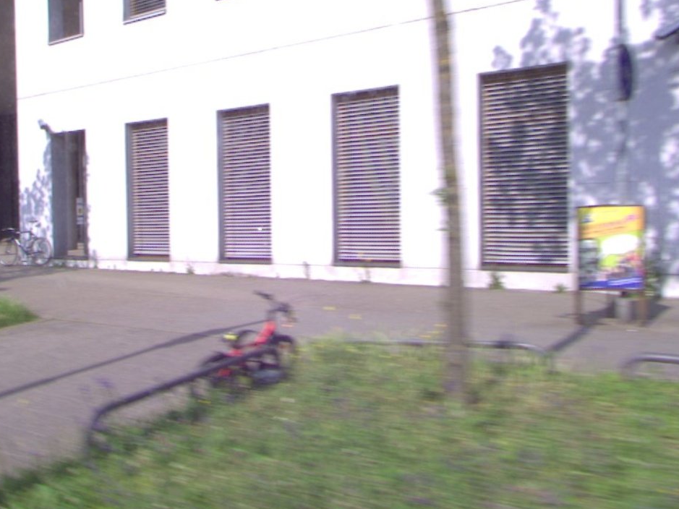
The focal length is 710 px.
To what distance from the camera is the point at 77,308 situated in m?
9.96

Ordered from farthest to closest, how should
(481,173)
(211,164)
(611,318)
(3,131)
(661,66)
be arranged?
(3,131), (211,164), (481,173), (661,66), (611,318)

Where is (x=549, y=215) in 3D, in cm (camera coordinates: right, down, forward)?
(311, -56, 1084)

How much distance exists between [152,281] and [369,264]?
4.21m

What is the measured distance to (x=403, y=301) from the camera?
10.4 meters

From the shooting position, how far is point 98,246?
52.5ft

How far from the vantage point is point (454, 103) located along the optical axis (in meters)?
4.59

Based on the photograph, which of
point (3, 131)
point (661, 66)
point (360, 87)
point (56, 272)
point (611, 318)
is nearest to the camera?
point (611, 318)

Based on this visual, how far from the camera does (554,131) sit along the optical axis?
1078 centimetres

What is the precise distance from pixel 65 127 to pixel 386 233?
888cm

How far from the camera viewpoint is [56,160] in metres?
16.9

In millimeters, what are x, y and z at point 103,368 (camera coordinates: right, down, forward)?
(-2203, 1018, 6484)

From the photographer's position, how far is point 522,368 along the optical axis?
5299 mm

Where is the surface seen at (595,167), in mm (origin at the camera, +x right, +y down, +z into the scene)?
(3586, -1186, 10323)

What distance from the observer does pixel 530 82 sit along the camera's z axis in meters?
11.0

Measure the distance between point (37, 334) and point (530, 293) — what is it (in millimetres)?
6934

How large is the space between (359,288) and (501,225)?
247cm

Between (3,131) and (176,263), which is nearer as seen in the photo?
(176,263)

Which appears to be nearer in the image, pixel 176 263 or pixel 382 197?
pixel 382 197

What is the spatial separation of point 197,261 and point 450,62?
10.5 m

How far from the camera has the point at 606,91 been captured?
1018 centimetres

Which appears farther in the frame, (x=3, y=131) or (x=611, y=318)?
(x=3, y=131)

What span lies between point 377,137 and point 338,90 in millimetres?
1070
